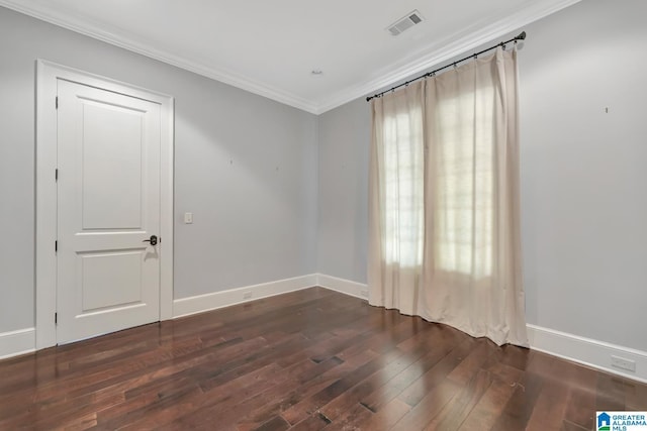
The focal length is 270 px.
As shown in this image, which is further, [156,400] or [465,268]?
[465,268]

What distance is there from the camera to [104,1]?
7.89ft

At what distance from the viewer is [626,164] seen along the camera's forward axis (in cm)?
208

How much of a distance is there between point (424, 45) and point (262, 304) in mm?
3785

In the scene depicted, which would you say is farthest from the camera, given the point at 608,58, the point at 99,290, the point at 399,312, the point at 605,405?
the point at 399,312

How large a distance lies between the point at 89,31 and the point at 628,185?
4982 millimetres

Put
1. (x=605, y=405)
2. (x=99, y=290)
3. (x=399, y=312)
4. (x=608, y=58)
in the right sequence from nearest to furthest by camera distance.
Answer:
1. (x=605, y=405)
2. (x=608, y=58)
3. (x=99, y=290)
4. (x=399, y=312)

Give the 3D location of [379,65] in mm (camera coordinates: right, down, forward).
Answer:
(720, -1933, 3455)

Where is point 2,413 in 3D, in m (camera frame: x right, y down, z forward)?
(-1.98, 1.22, 1.66)

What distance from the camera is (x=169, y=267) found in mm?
3186

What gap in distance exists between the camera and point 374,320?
317cm

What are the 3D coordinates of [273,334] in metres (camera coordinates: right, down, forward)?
(-0.52, 1.24, 2.80)

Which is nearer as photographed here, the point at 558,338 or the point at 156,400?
the point at 156,400

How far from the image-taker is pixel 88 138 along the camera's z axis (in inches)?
107

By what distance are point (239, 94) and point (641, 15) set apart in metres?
4.00

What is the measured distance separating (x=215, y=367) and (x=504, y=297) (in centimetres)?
266

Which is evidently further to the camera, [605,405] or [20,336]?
[20,336]

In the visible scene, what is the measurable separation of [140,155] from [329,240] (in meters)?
2.85

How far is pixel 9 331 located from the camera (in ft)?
7.66

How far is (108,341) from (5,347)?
0.71 metres

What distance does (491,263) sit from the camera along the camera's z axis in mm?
2664

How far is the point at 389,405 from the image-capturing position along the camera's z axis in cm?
175

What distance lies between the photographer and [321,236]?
15.3ft
